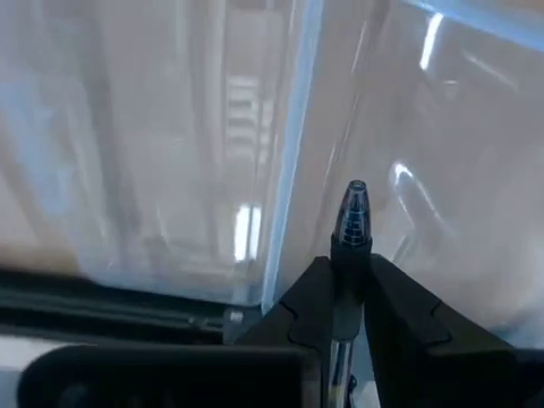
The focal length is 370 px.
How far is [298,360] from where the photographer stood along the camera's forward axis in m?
0.033

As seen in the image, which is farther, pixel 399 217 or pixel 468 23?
pixel 399 217

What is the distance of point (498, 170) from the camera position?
0.184 metres

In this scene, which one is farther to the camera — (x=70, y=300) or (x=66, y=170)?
(x=70, y=300)

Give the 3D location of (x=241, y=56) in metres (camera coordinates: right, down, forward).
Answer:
(-0.013, -0.065, 0.162)

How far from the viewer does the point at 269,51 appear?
159 millimetres

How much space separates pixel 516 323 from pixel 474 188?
0.148 meters

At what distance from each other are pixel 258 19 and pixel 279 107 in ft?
0.128

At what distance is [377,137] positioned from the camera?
180 millimetres

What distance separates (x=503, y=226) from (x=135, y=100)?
0.214 metres

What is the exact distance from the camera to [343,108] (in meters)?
0.172

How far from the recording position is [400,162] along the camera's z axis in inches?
7.38

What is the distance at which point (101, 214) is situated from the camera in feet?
0.769

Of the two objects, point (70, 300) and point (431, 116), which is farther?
point (70, 300)

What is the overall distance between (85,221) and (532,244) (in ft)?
0.917

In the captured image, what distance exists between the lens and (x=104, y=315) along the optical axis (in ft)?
0.899

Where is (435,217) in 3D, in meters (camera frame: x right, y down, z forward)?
(0.096, 0.008, 0.208)
